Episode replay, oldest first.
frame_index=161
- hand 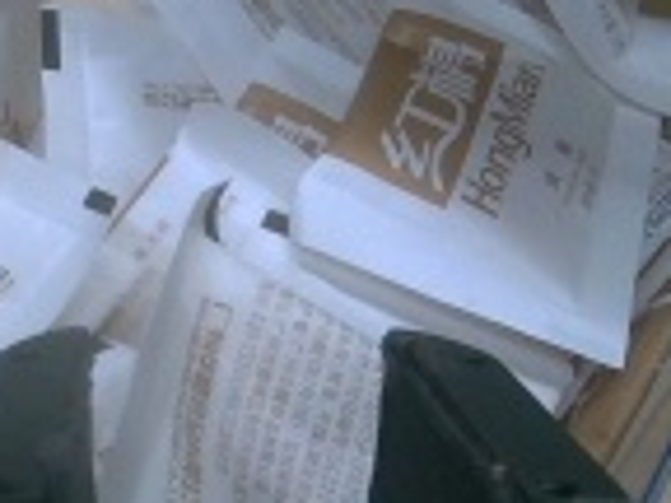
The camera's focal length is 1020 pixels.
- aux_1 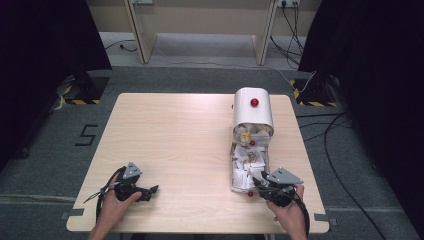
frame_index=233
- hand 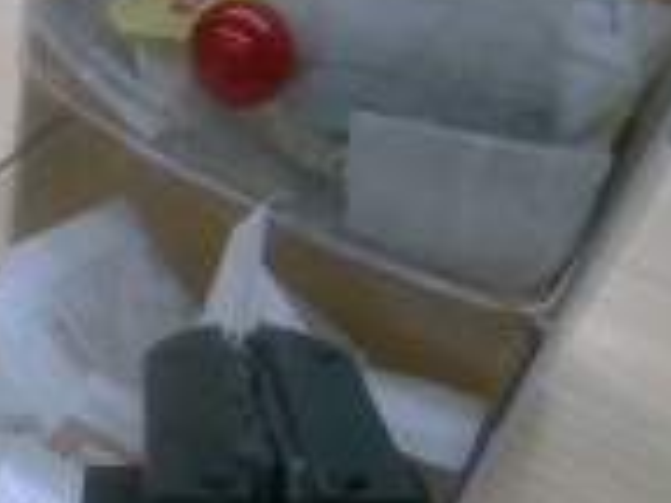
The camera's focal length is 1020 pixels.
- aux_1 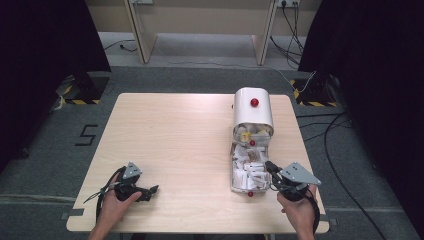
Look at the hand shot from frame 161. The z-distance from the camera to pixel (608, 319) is 150 mm.
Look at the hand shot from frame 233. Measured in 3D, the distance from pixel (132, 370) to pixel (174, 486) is 141 mm.
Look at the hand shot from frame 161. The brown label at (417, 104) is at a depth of 161 mm.
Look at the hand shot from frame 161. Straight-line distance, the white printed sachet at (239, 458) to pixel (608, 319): 59 mm.
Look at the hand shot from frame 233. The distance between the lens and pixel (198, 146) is 187 mm.
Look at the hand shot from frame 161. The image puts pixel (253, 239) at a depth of 147 mm.
